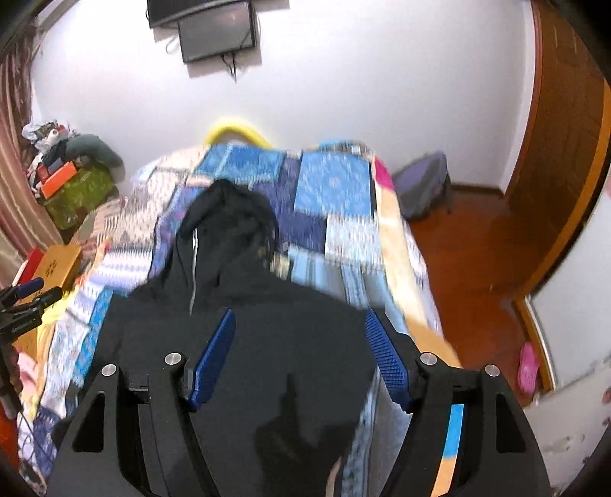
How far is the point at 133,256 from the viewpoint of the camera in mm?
482

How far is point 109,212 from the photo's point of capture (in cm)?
80.1

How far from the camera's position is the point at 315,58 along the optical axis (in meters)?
0.904

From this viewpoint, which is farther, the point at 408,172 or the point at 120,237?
the point at 408,172

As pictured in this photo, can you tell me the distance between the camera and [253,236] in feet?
1.196

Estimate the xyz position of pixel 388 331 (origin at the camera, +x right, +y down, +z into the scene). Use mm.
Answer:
(38, 32, 89)

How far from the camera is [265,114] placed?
1.146 metres

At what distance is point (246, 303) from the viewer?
11.48 inches

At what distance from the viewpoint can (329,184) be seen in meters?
0.582

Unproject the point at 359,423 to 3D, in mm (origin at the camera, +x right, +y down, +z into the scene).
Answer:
(61, 170, 185)

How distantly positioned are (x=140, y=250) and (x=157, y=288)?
0.206m

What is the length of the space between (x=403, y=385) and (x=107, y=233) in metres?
1.107

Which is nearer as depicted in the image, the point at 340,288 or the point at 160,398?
the point at 160,398

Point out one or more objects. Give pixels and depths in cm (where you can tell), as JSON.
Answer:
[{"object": "pink slipper", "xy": [529, 365]}, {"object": "grey backpack", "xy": [424, 187], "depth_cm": 114.2}]

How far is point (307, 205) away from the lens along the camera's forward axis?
1.839ft

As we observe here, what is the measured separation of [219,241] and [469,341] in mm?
1010

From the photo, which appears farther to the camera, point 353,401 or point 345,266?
point 345,266

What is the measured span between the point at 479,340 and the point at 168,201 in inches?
48.84
